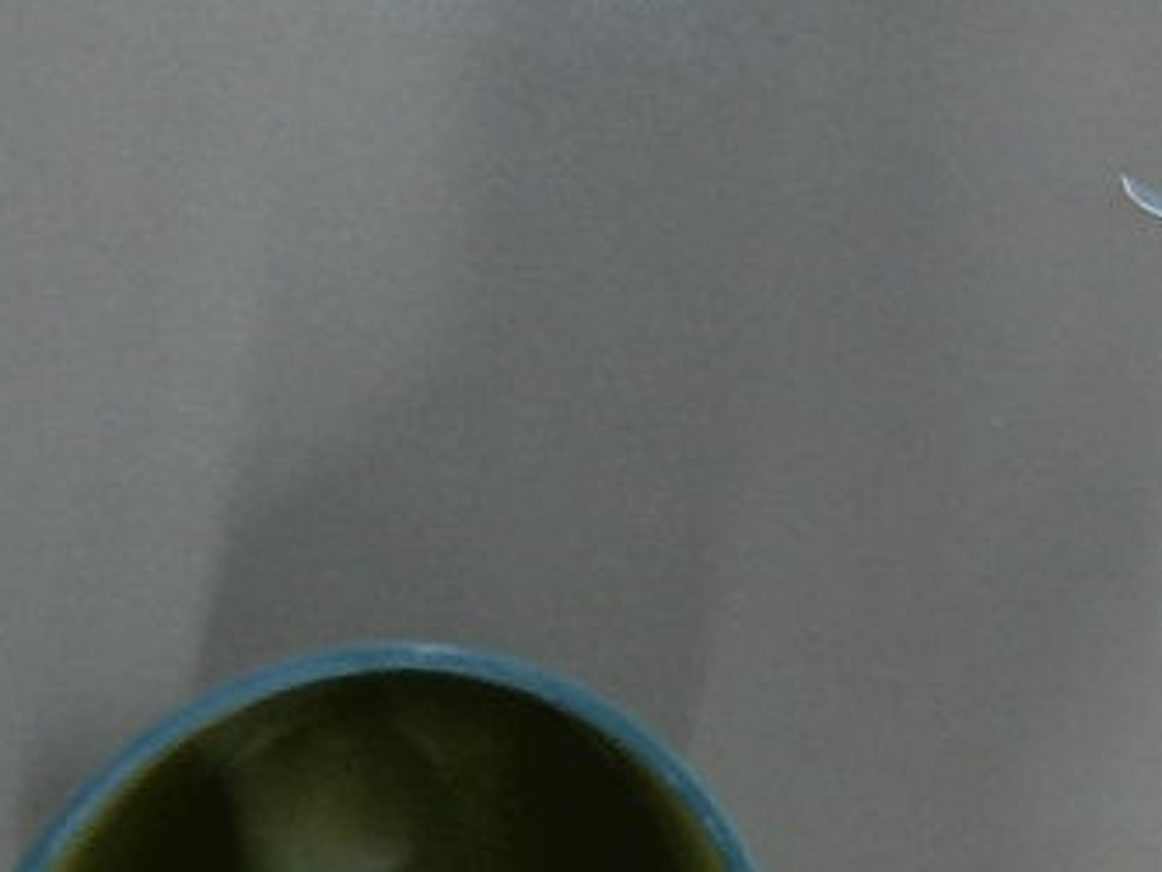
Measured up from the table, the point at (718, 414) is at 0 cm.
